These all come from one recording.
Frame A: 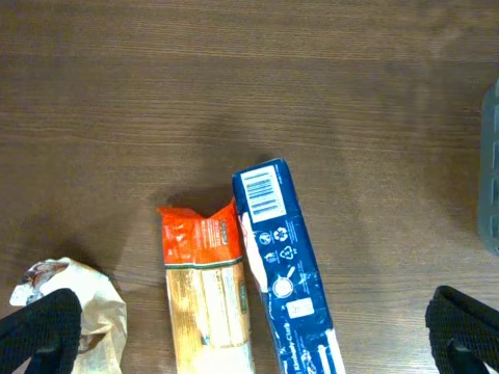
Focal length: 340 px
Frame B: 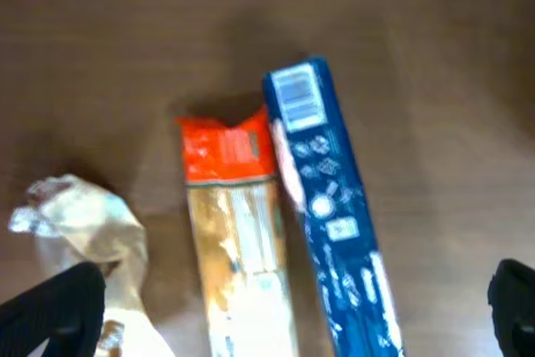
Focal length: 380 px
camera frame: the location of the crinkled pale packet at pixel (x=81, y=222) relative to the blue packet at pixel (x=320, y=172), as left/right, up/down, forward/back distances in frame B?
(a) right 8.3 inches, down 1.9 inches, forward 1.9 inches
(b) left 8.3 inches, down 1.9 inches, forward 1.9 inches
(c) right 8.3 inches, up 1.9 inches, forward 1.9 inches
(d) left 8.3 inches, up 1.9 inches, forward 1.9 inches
b
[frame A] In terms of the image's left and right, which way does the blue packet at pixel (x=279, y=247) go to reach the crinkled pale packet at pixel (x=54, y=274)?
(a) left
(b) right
a
